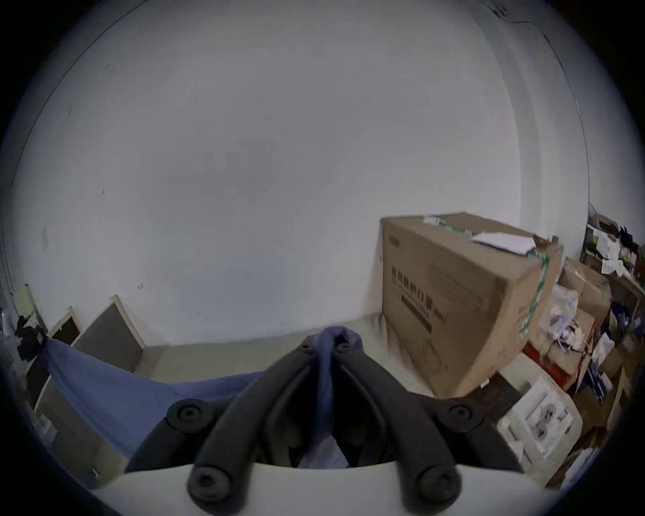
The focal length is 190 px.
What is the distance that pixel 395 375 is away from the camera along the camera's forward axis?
0.621 metres

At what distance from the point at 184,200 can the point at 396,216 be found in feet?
2.960

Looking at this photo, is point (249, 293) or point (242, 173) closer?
point (242, 173)

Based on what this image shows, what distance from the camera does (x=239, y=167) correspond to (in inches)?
24.36

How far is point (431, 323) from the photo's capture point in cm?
55.4

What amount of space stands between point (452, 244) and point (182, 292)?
3.585ft

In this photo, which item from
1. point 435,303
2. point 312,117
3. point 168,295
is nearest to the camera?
point 435,303

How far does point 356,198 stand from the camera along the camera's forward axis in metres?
0.735

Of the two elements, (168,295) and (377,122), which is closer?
(377,122)

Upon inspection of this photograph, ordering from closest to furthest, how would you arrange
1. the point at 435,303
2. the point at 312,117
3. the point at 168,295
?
1. the point at 435,303
2. the point at 312,117
3. the point at 168,295

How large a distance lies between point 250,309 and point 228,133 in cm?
75.5

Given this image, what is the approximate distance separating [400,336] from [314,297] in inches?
17.55

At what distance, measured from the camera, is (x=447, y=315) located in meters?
0.464

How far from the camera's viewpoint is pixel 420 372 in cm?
60.6

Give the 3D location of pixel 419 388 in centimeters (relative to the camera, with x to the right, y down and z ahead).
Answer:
(35.7, 48.0, 53.9)

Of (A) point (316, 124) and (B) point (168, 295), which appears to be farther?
(B) point (168, 295)

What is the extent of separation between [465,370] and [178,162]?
1209 millimetres

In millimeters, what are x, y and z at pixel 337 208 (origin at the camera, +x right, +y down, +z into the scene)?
(59, -196, 740)

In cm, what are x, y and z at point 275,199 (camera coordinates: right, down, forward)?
(-17.9, -22.3, 68.7)

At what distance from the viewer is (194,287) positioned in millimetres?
748

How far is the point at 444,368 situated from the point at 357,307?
1.708ft

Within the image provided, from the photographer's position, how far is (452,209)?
0.824 meters

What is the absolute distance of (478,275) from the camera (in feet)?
1.120
